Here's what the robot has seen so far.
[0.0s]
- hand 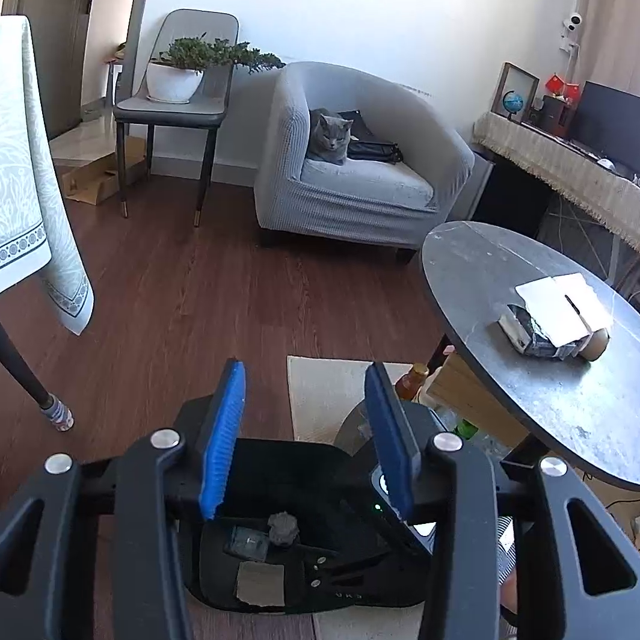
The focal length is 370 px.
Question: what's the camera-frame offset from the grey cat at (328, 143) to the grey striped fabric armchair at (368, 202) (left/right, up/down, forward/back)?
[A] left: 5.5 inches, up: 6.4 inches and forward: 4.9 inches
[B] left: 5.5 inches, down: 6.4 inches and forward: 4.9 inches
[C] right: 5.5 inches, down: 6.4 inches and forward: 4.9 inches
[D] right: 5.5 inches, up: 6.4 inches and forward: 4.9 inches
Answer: C

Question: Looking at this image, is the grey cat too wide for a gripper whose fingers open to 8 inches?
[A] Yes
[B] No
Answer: B

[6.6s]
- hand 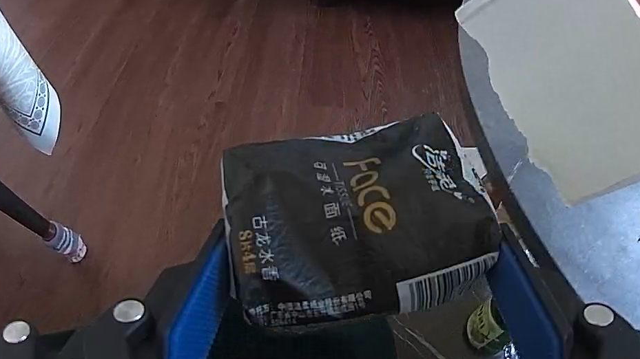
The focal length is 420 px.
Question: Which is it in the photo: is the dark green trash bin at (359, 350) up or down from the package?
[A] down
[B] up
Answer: A

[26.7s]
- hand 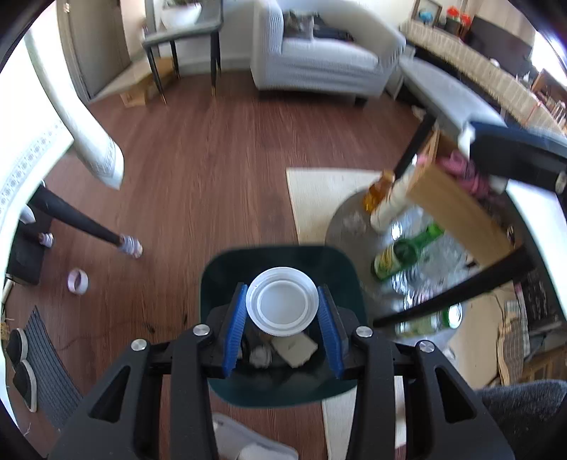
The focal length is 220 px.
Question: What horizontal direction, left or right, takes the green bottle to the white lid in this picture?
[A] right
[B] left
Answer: B

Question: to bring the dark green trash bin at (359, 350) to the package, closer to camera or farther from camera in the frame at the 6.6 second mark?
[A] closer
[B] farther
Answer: A

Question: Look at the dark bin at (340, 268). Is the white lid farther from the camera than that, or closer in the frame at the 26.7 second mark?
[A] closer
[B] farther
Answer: A

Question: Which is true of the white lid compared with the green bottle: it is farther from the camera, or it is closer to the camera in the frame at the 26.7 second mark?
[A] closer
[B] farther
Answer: A

